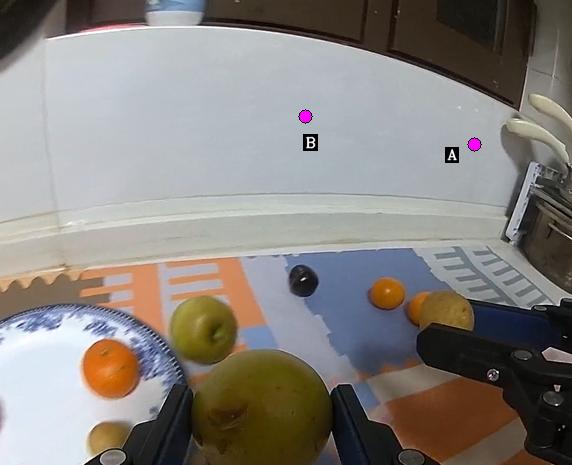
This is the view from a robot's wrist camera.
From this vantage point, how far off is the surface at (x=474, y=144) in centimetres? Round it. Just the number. 49
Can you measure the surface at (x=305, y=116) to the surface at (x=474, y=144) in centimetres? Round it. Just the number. 29
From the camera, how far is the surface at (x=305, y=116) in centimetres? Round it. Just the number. 38
